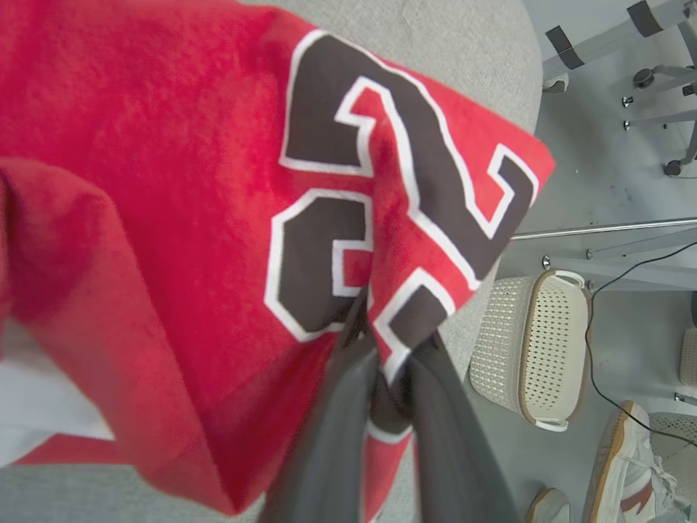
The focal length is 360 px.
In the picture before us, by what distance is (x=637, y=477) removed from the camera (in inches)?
28.07

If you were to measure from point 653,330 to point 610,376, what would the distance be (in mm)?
484

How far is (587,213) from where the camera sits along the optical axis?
1463mm

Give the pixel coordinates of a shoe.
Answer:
(626, 465)

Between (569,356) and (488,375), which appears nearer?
(569,356)

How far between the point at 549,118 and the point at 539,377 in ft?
3.584

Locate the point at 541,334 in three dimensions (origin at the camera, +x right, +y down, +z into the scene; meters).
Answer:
(0.427, 0.162, 0.758)

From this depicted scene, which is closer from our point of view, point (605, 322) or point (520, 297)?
point (520, 297)

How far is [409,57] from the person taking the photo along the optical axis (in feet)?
0.705

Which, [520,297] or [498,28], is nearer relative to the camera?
[498,28]

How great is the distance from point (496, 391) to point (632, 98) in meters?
1.849

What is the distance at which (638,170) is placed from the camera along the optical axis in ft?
5.671

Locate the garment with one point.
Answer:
[128, 182]

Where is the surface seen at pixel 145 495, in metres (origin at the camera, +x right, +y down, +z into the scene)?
(-0.085, 0.098, 0.152)

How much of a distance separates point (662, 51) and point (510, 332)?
2.240m

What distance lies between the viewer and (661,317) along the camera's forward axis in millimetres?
1698

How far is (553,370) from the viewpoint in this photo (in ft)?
2.469

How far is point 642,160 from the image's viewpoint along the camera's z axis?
174.9 cm

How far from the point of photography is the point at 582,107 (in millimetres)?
1485
